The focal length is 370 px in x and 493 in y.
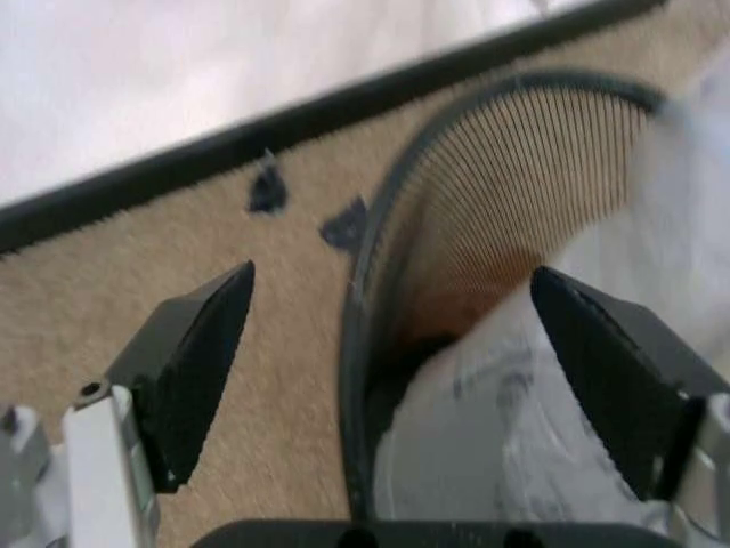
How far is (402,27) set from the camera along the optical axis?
0.413 m

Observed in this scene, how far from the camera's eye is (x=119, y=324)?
15.18 inches

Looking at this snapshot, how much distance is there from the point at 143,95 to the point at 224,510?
11.72 inches

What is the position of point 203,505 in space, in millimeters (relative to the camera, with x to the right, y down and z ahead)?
(-149, 159, 344)

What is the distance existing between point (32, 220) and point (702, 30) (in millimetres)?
954

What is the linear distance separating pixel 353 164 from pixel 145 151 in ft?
0.752

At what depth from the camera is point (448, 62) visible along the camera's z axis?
480 millimetres

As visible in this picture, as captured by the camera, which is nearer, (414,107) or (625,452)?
(625,452)

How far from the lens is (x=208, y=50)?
0.335 meters

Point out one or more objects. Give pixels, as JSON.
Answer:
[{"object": "bin", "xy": [480, 217]}, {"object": "bag", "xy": [501, 424]}]

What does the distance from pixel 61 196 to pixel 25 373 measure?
0.135 meters

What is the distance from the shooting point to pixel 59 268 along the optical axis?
0.395 metres

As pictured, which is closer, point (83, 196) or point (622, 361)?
point (622, 361)

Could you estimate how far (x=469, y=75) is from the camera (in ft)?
1.680

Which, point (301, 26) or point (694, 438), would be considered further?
point (301, 26)

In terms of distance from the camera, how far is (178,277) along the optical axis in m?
0.404

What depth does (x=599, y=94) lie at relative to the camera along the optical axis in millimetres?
192

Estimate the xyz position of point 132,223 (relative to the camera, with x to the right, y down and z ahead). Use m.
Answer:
(-0.260, -0.046, 0.416)
